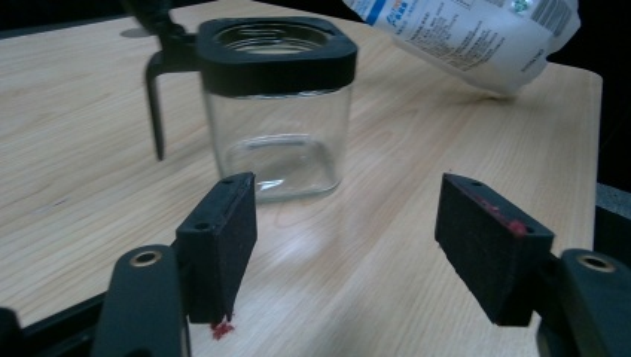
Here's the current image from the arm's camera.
Who's farther from the camera here, the point at column 94, row 15 or the jar located at column 276, row 112? Answer in a sentence.

The point at column 94, row 15 is the farther one.

Which one is more distant from the lens: the point at column 326, row 87 or the point at column 148, row 177? Answer in a sentence.

It's the point at column 148, row 177.

What depth would a depth sensor at the camera report for the point at column 524, row 240? Tell me briefly.

6.6 centimetres, roughly.

How far does the point at column 537, row 201 lie from the point of view of this shot? Answer in a sentence.

The depth is 19.2 centimetres.

Which sits in front relative to the camera, the point at column 201, row 54 or the point at column 311, row 124? Tell me briefly.

the point at column 201, row 54

What is the true 3D distance from the jar located at column 276, row 112 to the point at column 524, row 240? Answer in a sentence.

They're about 11.4 centimetres apart.

